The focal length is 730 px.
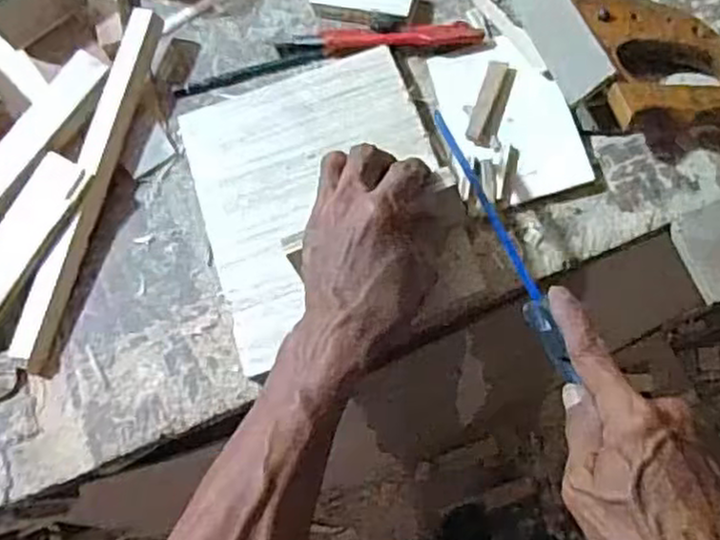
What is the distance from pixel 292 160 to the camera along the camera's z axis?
0.55 metres

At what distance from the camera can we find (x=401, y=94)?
548 millimetres

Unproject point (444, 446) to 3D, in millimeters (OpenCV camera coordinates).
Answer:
(157, 306, 1277)

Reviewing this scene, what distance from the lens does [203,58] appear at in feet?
2.01

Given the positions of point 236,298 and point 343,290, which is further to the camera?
point 236,298

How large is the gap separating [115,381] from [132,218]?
12.1 cm

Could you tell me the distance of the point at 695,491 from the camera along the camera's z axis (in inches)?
12.62

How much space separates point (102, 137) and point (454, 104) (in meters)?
0.27

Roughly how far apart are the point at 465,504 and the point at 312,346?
95.5 centimetres

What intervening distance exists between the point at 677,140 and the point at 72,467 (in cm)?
48.8

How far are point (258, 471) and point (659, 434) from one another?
197 millimetres

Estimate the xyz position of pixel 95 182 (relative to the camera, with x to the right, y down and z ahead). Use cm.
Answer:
(-19.0, -6.6, 57.1)

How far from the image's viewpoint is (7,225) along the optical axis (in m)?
0.57

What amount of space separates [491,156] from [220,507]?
298 mm

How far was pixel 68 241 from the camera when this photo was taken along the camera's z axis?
56.1 centimetres

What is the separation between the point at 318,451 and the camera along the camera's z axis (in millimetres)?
395

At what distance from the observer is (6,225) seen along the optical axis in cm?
57.2

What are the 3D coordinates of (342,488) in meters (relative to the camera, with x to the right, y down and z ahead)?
(-0.019, 0.377, 1.303)

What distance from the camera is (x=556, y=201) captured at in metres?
0.52
